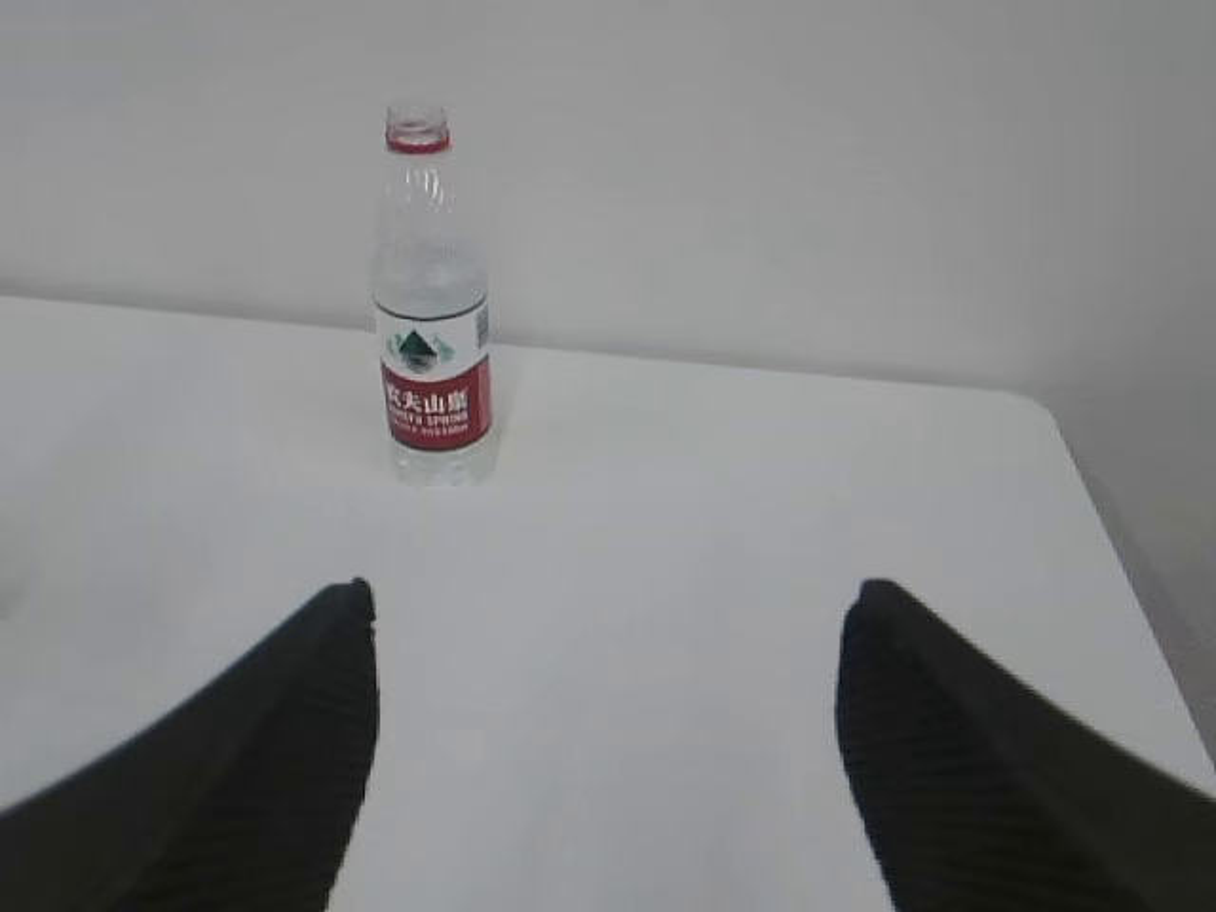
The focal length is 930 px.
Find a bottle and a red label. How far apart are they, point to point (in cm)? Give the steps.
Bottle: at (428, 265), depth ≈ 49.1 cm
Red label: at (445, 413), depth ≈ 53.3 cm
Offset in the image plane ≈ 7.8 cm
Depth offset = 53.3 - 49.1 = 4.2 cm
Total distance = √(offset in the image plane² + depth offset²) = √(7.8² + 4.2²) = 8.9 cm
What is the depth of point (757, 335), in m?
0.704
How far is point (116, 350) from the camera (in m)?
0.678
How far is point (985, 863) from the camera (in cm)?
8.2
